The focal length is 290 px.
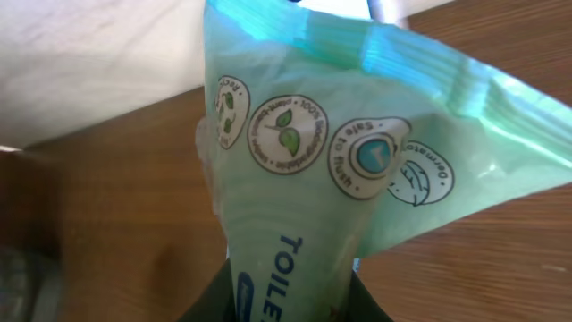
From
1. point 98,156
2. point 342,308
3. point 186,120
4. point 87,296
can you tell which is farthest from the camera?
point 98,156

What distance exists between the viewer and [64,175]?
1.559ft

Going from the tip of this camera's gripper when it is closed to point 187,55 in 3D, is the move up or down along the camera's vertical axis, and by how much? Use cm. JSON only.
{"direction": "up", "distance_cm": 13.8}

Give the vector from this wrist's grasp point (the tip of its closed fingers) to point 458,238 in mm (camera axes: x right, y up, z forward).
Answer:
(98, -9, 66)

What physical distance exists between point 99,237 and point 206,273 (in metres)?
0.203

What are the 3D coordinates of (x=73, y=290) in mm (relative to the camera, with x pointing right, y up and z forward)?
(-272, -169, 373)

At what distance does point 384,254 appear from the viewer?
0.180 m

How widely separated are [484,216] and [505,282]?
3.3cm

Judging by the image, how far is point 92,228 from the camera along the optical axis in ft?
1.260

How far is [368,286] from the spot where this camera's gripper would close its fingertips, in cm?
11.0

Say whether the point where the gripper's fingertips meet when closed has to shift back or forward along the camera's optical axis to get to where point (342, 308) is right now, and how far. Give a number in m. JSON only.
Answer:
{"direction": "back", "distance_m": 0.034}

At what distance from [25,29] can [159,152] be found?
0.527 ft

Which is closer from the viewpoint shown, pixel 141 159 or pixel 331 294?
pixel 331 294

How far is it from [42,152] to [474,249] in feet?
2.319

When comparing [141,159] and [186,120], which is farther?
[141,159]

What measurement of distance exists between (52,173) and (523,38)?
655 millimetres

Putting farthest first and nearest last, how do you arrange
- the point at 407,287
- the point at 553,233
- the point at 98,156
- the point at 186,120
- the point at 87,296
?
the point at 98,156, the point at 87,296, the point at 186,120, the point at 407,287, the point at 553,233

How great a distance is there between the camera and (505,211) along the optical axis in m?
0.152

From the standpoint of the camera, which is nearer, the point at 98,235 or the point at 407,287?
the point at 407,287

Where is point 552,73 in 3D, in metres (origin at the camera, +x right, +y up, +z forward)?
(0.145, 0.047, 0.155)

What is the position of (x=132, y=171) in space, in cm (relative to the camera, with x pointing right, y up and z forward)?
(-18.9, -1.4, 36.3)

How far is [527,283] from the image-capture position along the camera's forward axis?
5.54 inches

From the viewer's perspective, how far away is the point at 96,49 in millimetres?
283

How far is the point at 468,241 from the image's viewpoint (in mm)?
157

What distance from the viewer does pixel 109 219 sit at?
366 mm

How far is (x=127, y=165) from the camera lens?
1.231 feet

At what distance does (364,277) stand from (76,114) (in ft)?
1.534
